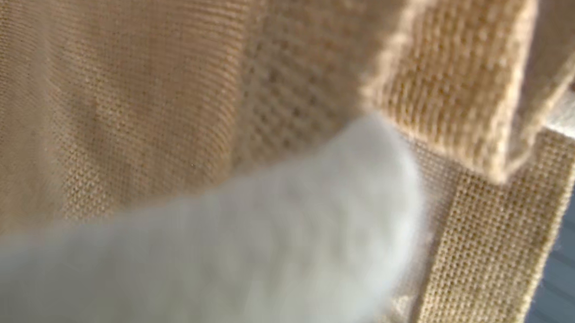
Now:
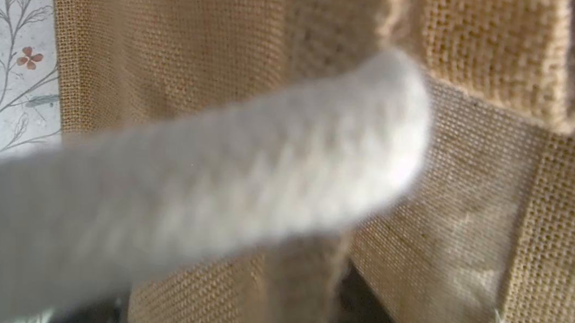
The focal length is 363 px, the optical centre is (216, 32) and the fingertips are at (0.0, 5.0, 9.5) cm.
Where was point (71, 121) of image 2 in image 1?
out of view
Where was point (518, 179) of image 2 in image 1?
[435, 210]
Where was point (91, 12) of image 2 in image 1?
[13, 10]
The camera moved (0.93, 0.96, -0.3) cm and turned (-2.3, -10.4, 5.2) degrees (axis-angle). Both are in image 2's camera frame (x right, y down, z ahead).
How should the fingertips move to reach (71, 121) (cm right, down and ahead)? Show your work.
In image 1: out of view, so can't triangulate
Estimated depth: about 24.5 cm
Right of the camera: about -9.8 cm
Down from the camera: about 5.6 cm
From the fingertips = (right, down, depth) - fingertips = (-9.8, 5.6, 24.5) - (0.0, 5.0, 9.5) = (-9.8, 0.6, 15.0) cm
Would the fingertips close on that exact spot? no
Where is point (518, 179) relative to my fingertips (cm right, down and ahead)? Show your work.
In image 1: (435, 210)
Lens distortion: small
With the camera's turn undone = (435, 210) rotated by (2.3, 10.4, -5.2) degrees = (549, 190)
Disparity in x = 549 - 518 = 31 px
Pixels from centre = 549 - 216 = 333 px
Depth = (focal length * move right - pixels from centre * move ahead) / disparity = (363 * 0.93 - 333 * (-0.3)) / 31 = (337.59 - (-99.9)) / 31 = 437.49 / 31 = 14.1 cm
Right of the camera: about 11.8 cm
Down from the camera: about 5.4 cm
From the fingertips = (right, down, depth) - fingertips = (11.8, 5.4, 14.1) - (0.0, 5.0, 9.5) = (11.8, 0.4, 4.6) cm
Would the fingertips close on that exact spot? no
